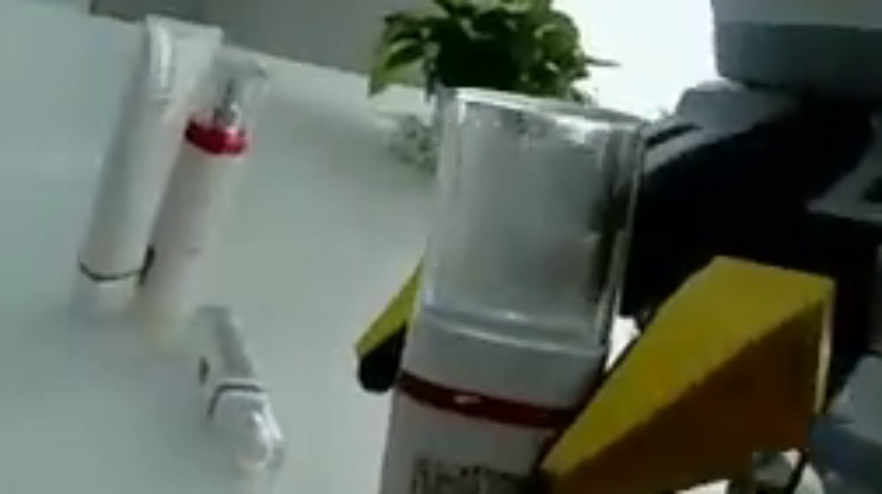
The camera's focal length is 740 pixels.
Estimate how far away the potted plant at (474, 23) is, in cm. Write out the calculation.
True size: about 32.5 cm
Opposite edges: (386, 19), (578, 29)
Size in the image = sqrt((578 - 386)^2 + (29 - 19)^2) = 192 px
Depth = focal length * true size / size in the image = 740 * 32.5 / 192 = 125.3 cm
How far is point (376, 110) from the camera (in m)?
1.469
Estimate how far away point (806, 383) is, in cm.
9.0
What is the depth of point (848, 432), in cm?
115.3
